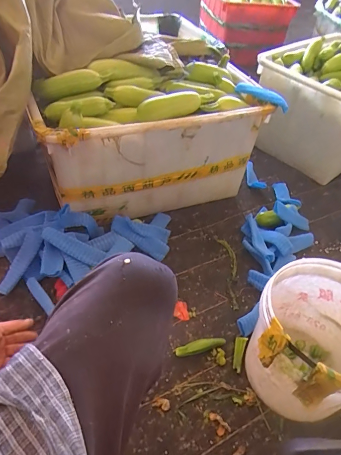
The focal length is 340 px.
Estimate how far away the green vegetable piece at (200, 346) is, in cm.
80.8
